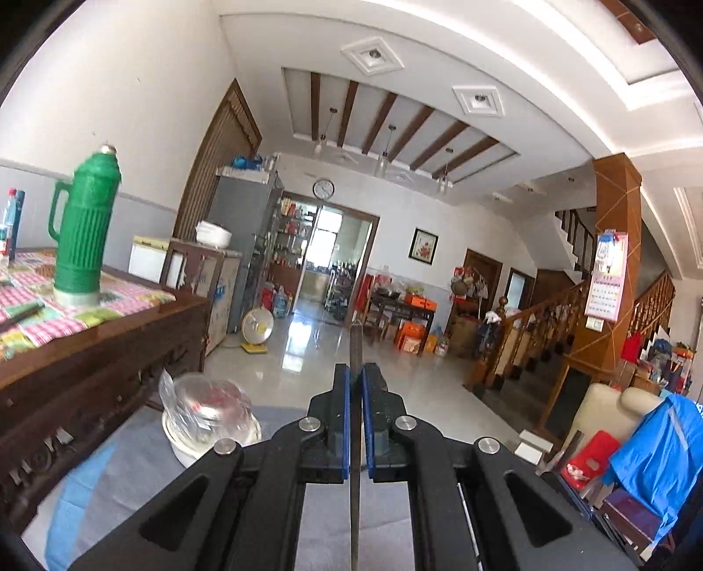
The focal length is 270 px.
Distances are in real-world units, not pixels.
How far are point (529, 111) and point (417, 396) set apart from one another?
2861 millimetres

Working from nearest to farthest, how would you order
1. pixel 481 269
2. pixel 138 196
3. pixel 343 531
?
pixel 343 531, pixel 138 196, pixel 481 269

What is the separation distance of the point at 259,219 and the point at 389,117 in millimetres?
1877

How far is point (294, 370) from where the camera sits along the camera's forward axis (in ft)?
7.707

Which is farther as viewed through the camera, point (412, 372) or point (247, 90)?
point (412, 372)

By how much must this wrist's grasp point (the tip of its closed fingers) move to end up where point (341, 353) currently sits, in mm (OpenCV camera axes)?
(-115, 593, 3075)

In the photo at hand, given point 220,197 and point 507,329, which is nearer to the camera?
point 220,197

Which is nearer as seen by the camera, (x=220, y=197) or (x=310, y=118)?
(x=220, y=197)

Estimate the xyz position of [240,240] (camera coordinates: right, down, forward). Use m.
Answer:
(-1.145, -0.638, 2.606)

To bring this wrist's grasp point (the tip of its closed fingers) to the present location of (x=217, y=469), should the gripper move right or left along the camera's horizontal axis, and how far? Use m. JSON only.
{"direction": "left", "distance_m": 0.036}

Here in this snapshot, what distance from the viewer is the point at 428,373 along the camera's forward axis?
3.330 metres

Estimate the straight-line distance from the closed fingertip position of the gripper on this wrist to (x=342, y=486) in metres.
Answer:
0.446

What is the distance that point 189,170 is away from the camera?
6.152 ft

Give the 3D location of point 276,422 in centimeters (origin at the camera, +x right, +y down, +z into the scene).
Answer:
(-18.2, 29.4, 59.5)

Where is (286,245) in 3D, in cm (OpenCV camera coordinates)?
(-109.9, -95.8, 447.9)

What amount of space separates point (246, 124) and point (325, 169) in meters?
1.854

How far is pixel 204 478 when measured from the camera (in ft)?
0.175

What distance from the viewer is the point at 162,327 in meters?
0.513

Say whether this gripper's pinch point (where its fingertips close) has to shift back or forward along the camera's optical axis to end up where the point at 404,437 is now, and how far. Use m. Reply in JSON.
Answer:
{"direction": "back", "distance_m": 0.057}

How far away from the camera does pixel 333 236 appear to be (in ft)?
15.446

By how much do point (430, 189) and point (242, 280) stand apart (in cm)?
343.4

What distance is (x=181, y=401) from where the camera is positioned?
0.333 m

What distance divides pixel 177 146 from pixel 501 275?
5717 mm

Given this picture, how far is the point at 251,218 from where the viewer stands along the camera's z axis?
259.2 cm

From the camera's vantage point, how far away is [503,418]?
2.246 meters

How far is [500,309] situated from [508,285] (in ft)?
8.933

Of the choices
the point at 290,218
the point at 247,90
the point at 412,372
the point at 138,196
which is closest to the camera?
the point at 138,196
